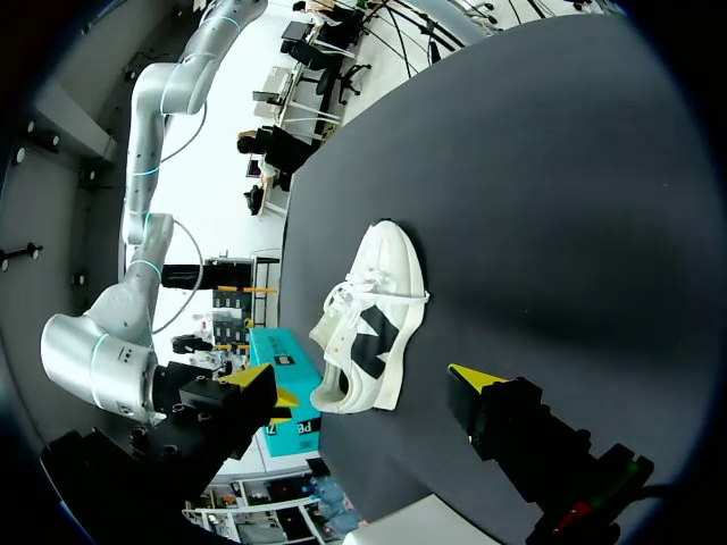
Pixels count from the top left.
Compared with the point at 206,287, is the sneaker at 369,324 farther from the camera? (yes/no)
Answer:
no
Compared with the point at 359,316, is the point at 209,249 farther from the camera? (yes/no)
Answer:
yes
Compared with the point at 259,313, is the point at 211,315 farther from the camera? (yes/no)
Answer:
no
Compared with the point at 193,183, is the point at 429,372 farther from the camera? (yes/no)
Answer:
no
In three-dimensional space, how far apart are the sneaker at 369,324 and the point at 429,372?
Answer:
Estimated: 0.10 m.
